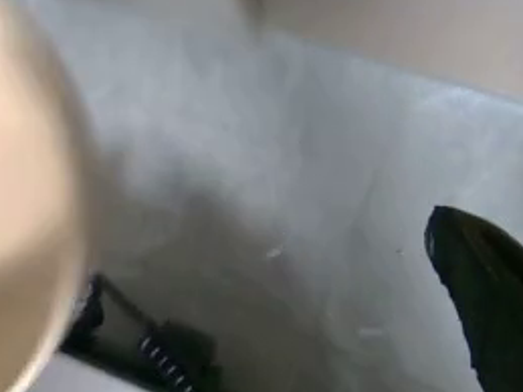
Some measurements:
Of point (203, 386) and point (75, 57), the one nearer the lens is point (203, 386).
Measured from the camera, point (229, 322) is 26.3 inches away.
The direct distance between point (235, 243) and point (432, 138) works out to 8.1 inches.
Between point (136, 122) and point (203, 386), the distance is 13.3 inches.
The estimated depth of point (196, 311) from the camera is 26.5 inches.
